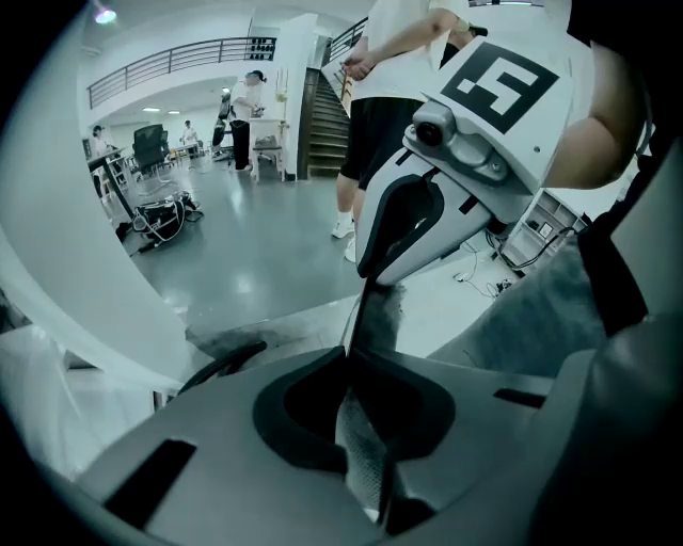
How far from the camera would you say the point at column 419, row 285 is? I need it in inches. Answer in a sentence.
The depth at the point at column 419, row 285 is 52.8 inches.
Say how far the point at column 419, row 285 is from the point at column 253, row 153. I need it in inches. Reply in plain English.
Straight-line distance, the point at column 419, row 285 to the point at column 253, row 153: 95.2 inches.
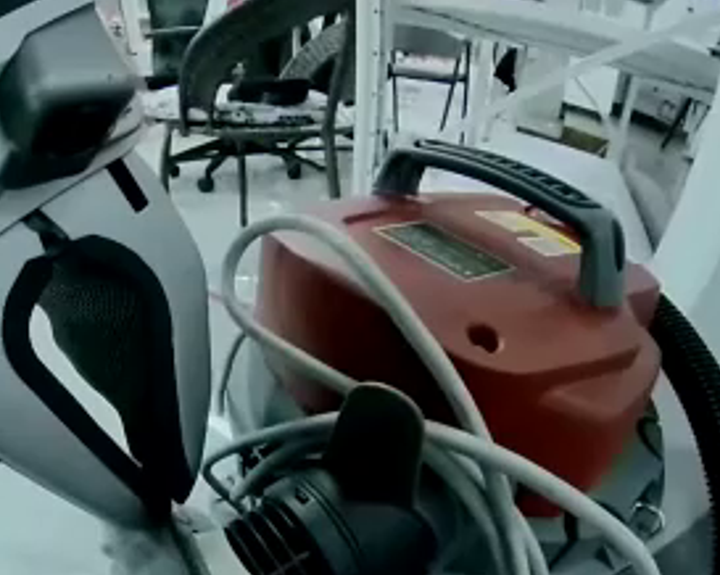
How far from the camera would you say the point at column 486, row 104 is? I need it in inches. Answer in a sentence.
The depth at the point at column 486, row 104 is 95.8 inches.
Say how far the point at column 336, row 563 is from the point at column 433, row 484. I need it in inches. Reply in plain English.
Straight-line distance, the point at column 336, row 563 to the point at column 433, row 484: 1.8 inches.
